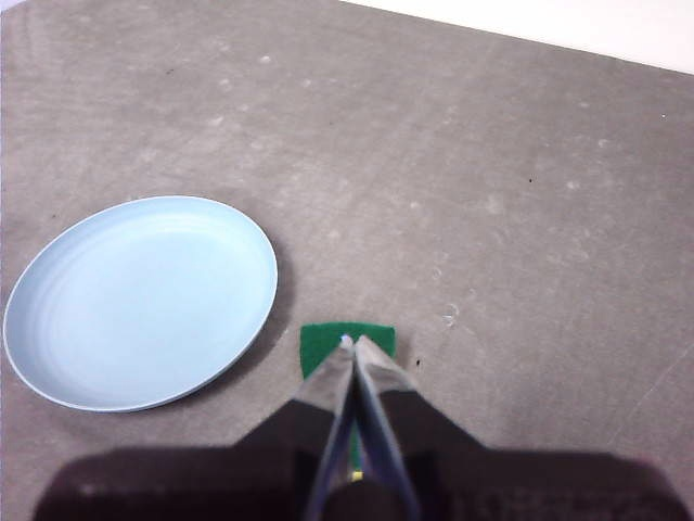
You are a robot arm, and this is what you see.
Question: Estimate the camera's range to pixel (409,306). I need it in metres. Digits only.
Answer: 0.395

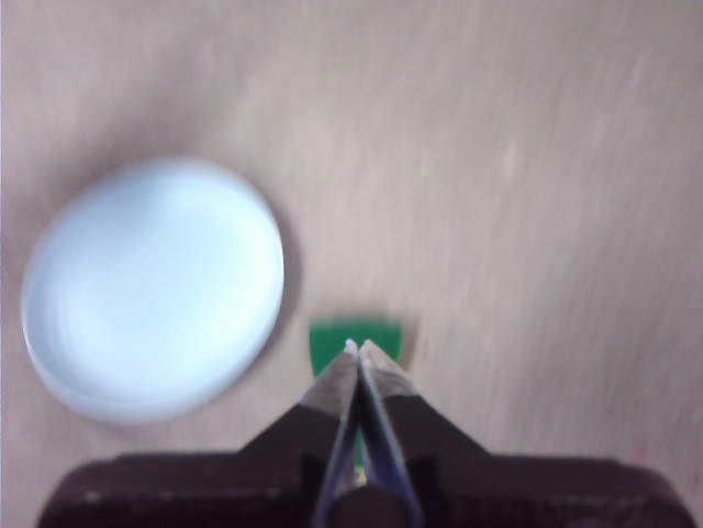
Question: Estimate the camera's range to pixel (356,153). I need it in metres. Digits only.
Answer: 0.459

